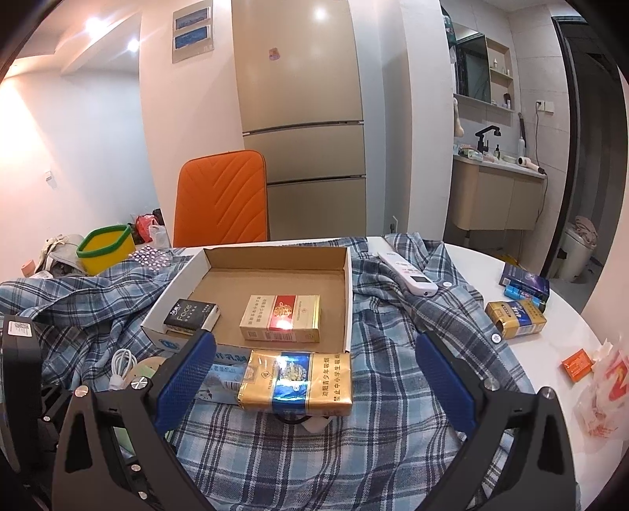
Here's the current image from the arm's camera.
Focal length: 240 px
Of the orange chair at (222, 196) and the white remote at (408, 275), the camera is closer to the white remote.
Ranking the red-and-cream cigarette pack at (280, 318) and the gold-and-blue cigarette pack at (297, 379) by depth, the farther comes out as the red-and-cream cigarette pack.
The photo places the shallow cardboard box at (348, 298) at a depth of 10.3 in.
The distance between the lens and pixel (307, 301) is 11.1 in.
The tall beige fridge at (302, 118) and the blue plaid shirt at (314, 451) differ in depth, and the closer of them is the blue plaid shirt.
